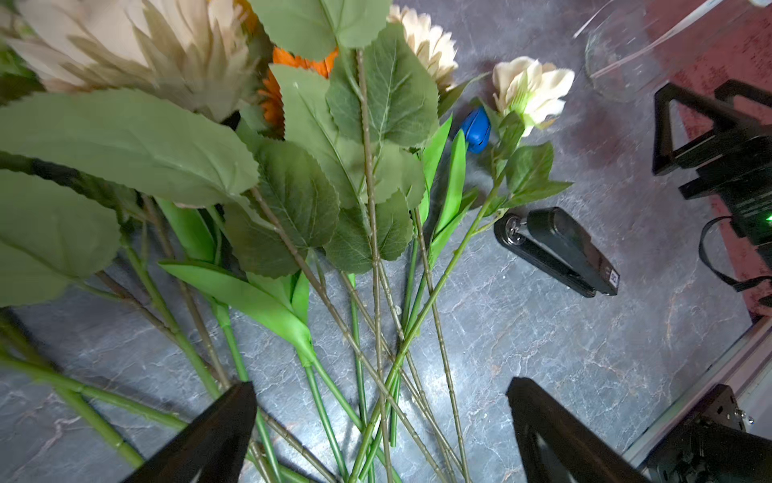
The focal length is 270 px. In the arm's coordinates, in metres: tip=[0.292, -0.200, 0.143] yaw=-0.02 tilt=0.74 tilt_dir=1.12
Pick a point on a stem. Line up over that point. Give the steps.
Stem: pixel (443, 351)
Spot straight below the gripper: (325, 338)
Error right in the image ≈ 0.093 m
Error up in the image ≈ -0.011 m
Image right, in the arm's axes = (cos(yaw), sin(yaw)) = (cos(-0.02), sin(-0.02)) = (1.000, -0.020)
Image up, in the arm's axes = (-sin(yaw), cos(yaw)) = (0.020, 1.000)
Move = error right × image right + error up × image up = 0.093 × (1.000, -0.020) + (-0.011) × (0.020, 1.000) = (0.093, -0.013) m
Target = tip + move = (0.292, -0.200) + (0.093, -0.013) = (0.385, -0.213) m
Distance to move = √(0.093² + (-0.013)²) = 0.094 m
Lined up already (within 0.02 m)? 0.094 ≥ 0.02, so no
